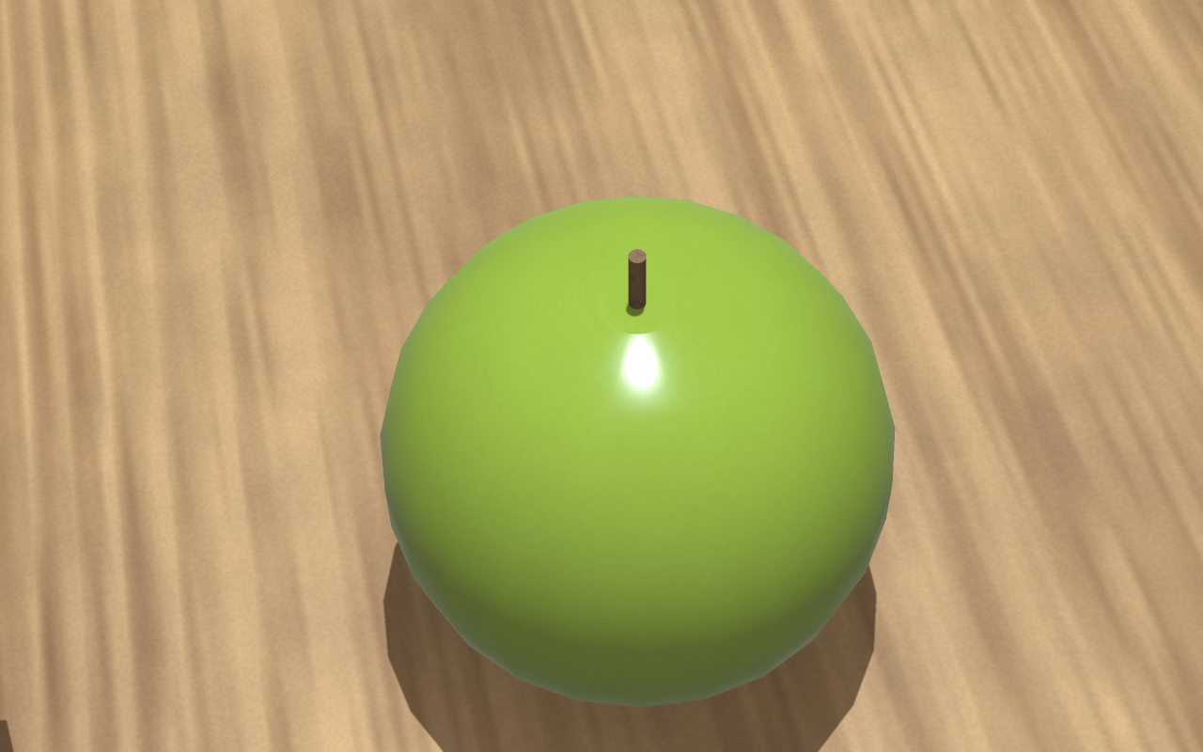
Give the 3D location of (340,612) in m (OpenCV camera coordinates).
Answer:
(-0.044, 0.040, 0.348)

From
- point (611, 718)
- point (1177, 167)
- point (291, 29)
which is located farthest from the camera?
point (291, 29)

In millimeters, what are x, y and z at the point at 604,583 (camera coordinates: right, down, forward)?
(0, 29, 287)

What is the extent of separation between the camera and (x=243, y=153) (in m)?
0.411

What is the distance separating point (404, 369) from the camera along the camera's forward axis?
310 mm

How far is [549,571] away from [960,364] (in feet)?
0.389

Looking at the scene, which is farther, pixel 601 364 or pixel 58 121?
pixel 58 121

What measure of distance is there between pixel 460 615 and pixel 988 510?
0.103 metres

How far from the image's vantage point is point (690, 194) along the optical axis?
40.3cm

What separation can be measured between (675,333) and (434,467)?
0.040 meters

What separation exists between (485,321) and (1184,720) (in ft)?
0.435

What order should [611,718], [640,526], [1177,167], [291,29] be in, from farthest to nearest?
1. [291,29]
2. [1177,167]
3. [611,718]
4. [640,526]

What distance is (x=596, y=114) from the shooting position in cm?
41.6

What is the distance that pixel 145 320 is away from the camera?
0.386m

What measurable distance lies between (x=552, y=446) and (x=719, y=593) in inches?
1.24

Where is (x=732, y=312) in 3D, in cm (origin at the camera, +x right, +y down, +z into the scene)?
(1.9, -0.9, 29.4)

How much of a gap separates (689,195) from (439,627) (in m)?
0.106

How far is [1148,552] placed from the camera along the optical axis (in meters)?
0.353

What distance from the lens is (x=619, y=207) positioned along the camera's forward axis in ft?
1.022

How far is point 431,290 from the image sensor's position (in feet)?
1.278

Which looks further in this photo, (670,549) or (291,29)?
(291,29)

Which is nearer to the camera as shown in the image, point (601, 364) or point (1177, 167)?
point (601, 364)

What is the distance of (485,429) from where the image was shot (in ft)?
0.953
